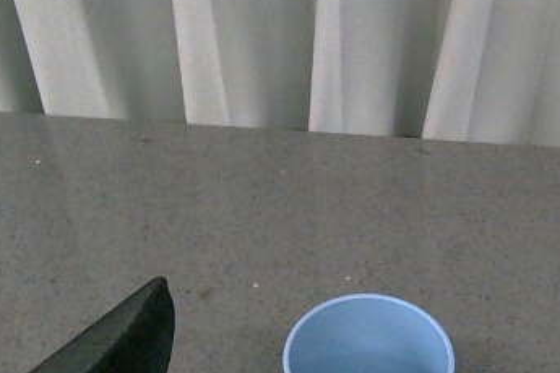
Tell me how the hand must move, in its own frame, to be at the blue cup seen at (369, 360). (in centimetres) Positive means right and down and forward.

-1.3, 19.5, 17.2

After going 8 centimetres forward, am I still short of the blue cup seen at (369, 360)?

yes

